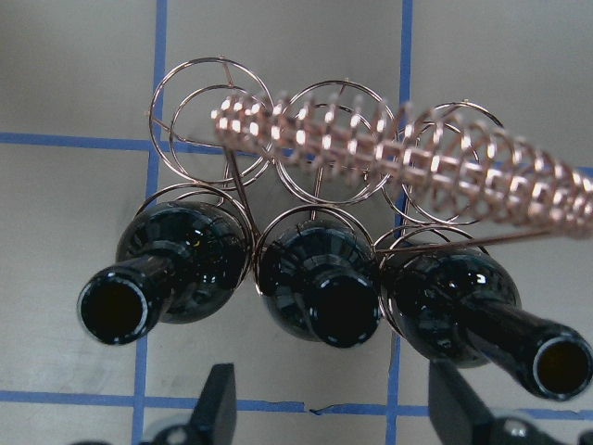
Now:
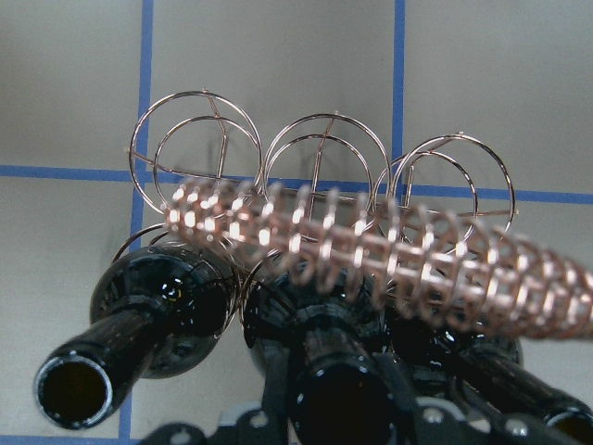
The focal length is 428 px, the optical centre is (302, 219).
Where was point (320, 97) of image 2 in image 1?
[329, 70]
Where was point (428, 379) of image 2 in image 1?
[432, 328]
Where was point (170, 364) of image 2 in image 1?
[188, 309]
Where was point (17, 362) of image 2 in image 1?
[37, 322]
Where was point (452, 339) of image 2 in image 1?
[453, 286]
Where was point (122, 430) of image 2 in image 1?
[137, 387]
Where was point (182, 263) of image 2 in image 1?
[202, 216]
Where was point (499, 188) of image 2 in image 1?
hidden
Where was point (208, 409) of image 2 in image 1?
hidden
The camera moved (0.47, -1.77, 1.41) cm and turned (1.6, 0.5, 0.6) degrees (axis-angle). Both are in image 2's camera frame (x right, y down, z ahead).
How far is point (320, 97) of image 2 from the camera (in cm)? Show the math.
In image 1: (329, 70)
Lens distortion: small
Without the rotation = (329, 70) rotated by (-1.6, -0.5, -0.6) degrees = (324, 83)
Parallax in y = 83 - 97 = -14 px
Pixels from centre = 83 - 219 = -136 px
Depth = (focal length * move down - pixels from centre * move ahead) / parallax = (428 * (-1.77) - (-136) * 1.41) / (-14) = (-757.56 - (-191.76)) / (-14) = -565.8 / (-14) = 40.4 cm
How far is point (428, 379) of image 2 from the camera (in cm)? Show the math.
In image 1: (432, 328)
Lens distortion: small
Without the rotation = (432, 328) rotated by (-1.6, -0.5, -0.6) degrees = (430, 339)
Parallax in y = 339 - 379 = -40 px
Pixels from centre = 339 - 219 = 120 px
Depth = (focal length * move down - pixels from centre * move ahead) / parallax = (428 * (-1.77) - 120 * 1.41) / (-40) = (-757.56 - 169.2) / (-40) = -926.76 / (-40) = 23.2 cm
